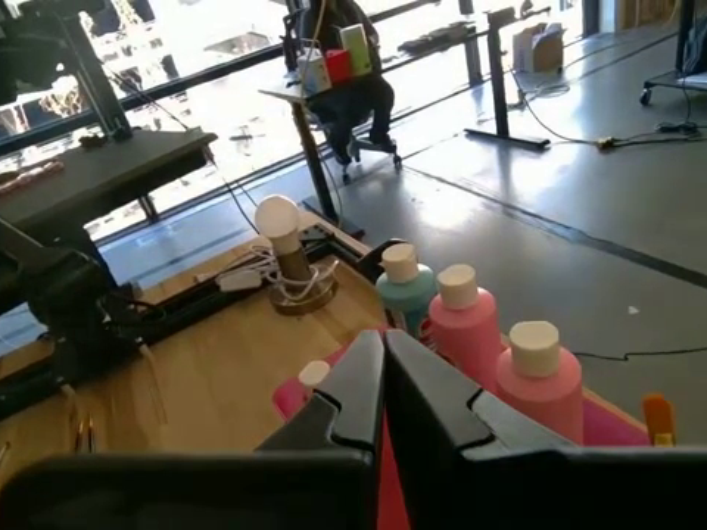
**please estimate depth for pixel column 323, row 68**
about 2.21 m

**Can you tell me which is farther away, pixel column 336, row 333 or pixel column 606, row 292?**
pixel column 606, row 292

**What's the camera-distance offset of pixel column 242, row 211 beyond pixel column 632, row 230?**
about 1.22 m

